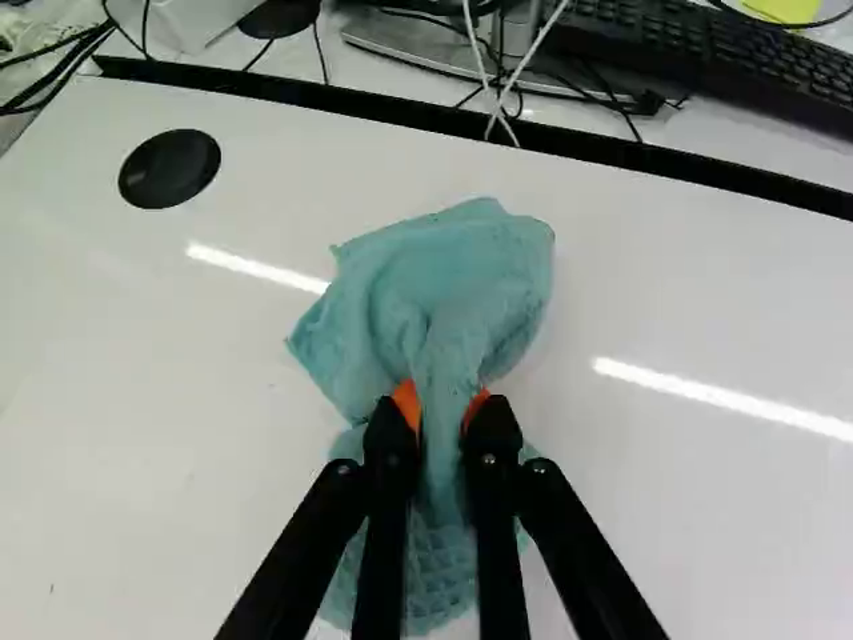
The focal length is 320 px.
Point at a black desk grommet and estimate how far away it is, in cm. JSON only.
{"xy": [168, 168], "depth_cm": 27.1}
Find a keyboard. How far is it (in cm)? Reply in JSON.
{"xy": [693, 55], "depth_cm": 26.7}
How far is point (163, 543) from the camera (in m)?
0.18
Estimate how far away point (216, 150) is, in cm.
27.8
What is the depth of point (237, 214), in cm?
25.7
